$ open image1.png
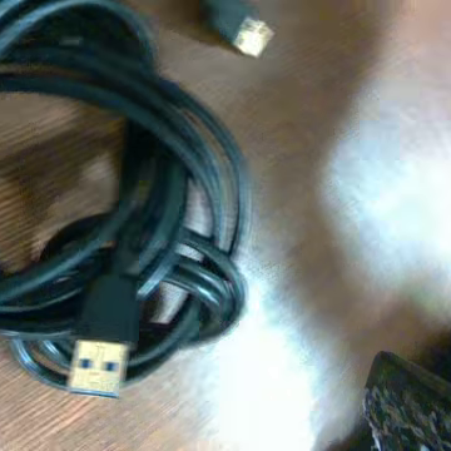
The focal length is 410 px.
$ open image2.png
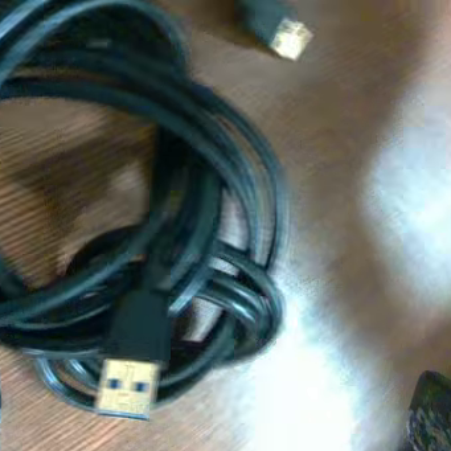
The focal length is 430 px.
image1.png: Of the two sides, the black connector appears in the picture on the left.
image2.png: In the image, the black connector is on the left.
